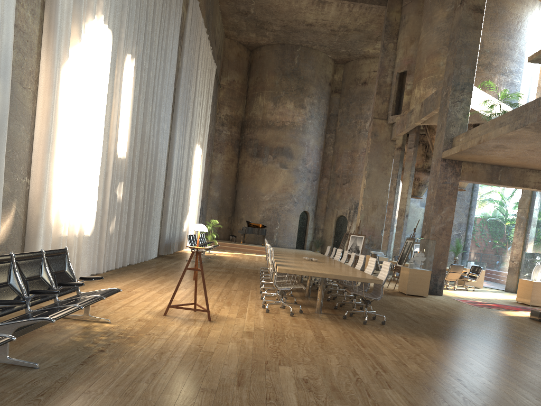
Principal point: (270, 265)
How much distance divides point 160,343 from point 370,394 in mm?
2200

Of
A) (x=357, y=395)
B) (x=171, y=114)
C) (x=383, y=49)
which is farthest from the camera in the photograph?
(x=383, y=49)

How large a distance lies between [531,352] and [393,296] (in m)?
5.06

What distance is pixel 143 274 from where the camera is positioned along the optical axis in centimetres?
1026

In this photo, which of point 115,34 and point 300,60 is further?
point 300,60

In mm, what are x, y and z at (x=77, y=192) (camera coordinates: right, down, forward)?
(-3064, -1160, 7366)

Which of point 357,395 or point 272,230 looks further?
point 272,230

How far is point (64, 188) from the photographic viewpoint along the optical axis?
22.6 ft

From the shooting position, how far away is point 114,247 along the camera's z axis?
972 cm

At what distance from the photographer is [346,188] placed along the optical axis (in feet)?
88.5

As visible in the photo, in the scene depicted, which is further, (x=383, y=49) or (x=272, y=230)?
(x=272, y=230)

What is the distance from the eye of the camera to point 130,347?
460cm

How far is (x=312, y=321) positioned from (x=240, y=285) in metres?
3.51

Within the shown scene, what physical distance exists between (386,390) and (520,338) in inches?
190

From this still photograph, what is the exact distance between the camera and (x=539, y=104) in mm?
8956

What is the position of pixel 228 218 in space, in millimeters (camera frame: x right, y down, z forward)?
(-2507, -2817, 27714)

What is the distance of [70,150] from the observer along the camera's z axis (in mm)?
6897

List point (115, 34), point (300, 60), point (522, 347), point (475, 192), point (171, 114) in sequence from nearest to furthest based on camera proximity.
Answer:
point (522, 347) < point (115, 34) < point (171, 114) < point (300, 60) < point (475, 192)

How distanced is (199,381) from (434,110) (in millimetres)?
13804

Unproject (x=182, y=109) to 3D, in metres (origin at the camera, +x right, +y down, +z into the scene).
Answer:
(-2.91, -5.15, 15.27)

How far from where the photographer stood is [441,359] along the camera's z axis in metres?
5.66

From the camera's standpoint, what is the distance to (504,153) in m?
11.5

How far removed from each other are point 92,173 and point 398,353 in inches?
231
